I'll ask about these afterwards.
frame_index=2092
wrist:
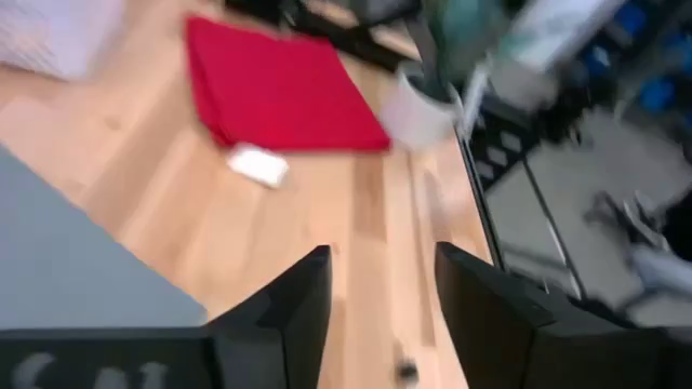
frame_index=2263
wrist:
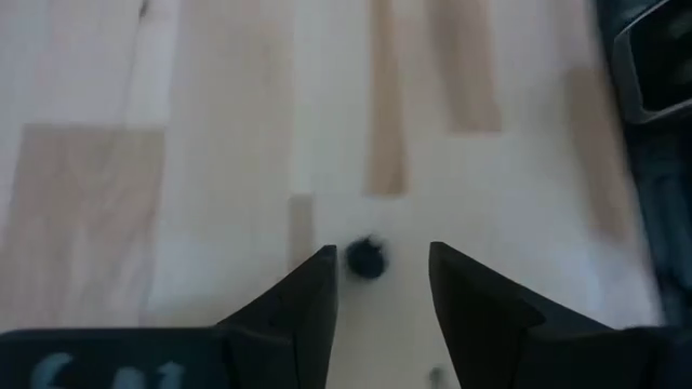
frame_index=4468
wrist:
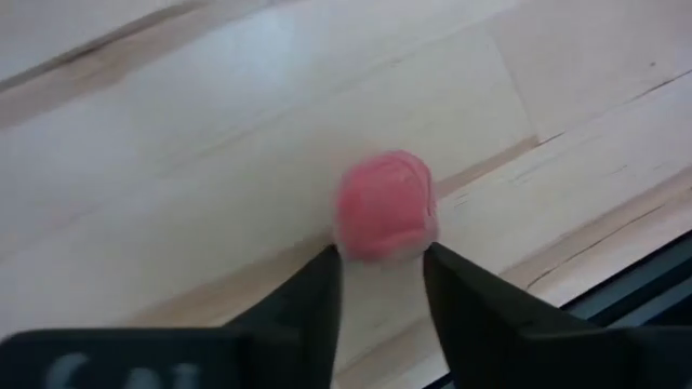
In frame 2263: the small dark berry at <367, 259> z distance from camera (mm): 124
